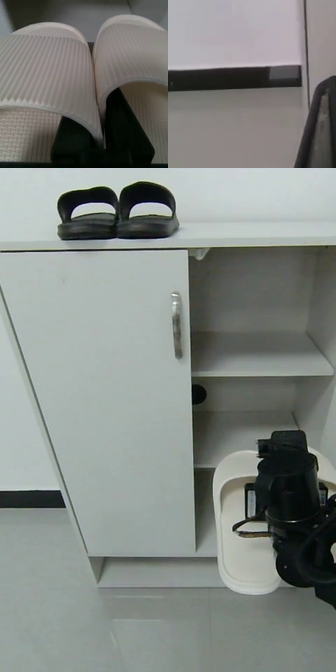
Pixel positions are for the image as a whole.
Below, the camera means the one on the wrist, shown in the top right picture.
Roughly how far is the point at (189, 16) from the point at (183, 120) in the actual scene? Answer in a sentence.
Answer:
The vector from the point at (189, 16) to the point at (183, 120) has a length of 264 mm.
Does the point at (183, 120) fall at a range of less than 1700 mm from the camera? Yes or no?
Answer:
yes
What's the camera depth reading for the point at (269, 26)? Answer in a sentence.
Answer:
Along the camera's viewing axis, the point at (269, 26) is 853 mm out.
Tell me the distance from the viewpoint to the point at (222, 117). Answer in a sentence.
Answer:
The range from the camera to the point at (222, 117) is 887 mm.
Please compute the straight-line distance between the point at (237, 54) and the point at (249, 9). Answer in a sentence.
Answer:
The point at (249, 9) lies at a distance from the point at (237, 54) of about 133 mm.
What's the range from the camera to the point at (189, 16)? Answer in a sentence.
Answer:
Along the camera's viewing axis, the point at (189, 16) is 861 mm out.
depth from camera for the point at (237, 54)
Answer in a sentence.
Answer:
The depth of the point at (237, 54) is 912 mm.
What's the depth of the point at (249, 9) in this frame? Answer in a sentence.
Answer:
The distance between the camera and the point at (249, 9) comes out to 832 mm.
